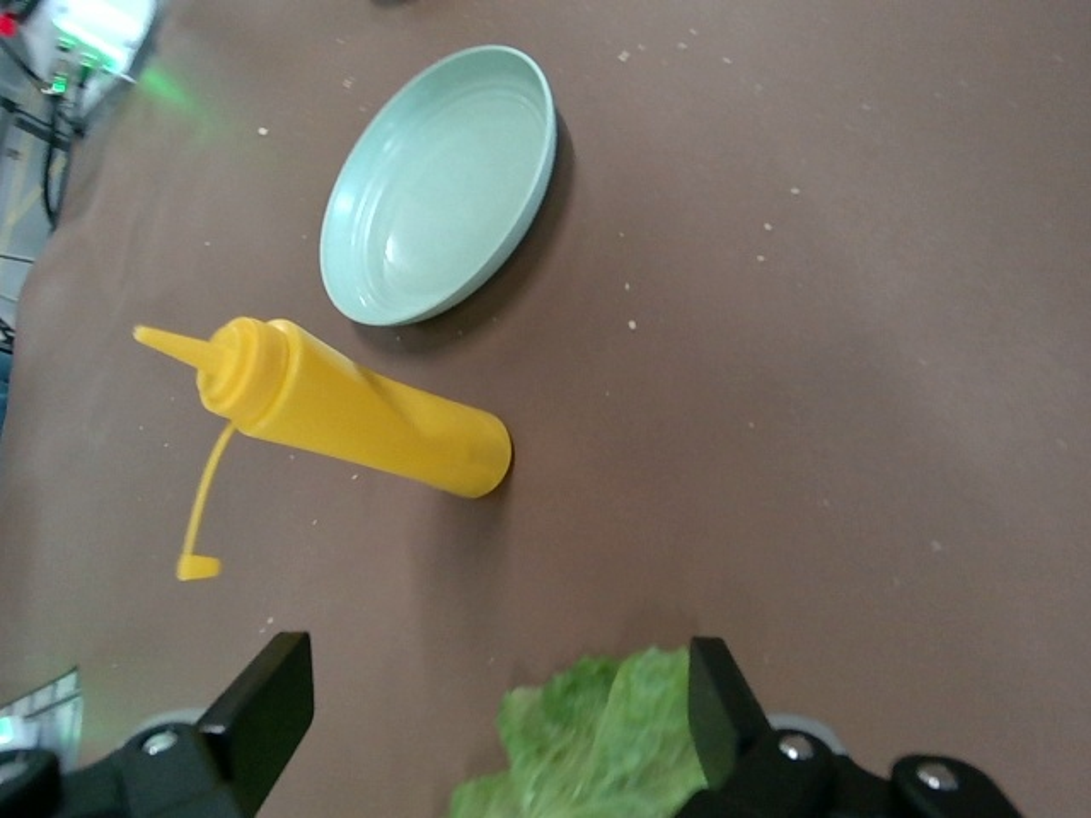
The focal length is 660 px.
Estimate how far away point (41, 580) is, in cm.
63.8
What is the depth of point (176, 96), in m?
0.83
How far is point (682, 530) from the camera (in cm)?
27.7
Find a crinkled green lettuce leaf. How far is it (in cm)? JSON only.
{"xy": [597, 740], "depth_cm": 24.9}
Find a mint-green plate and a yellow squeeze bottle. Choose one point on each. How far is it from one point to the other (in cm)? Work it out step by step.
Mint-green plate: pixel (437, 195), depth ~ 44.2 cm
Yellow squeeze bottle: pixel (282, 387), depth ~ 23.6 cm
Offset in the image plane ~ 13.8 cm
Depth offset = 44.2 - 23.6 = 20.6 cm
Distance = sqrt(offset in the image plane**2 + depth offset**2) = sqrt(13.8**2 + 20.6**2) = 24.8 cm
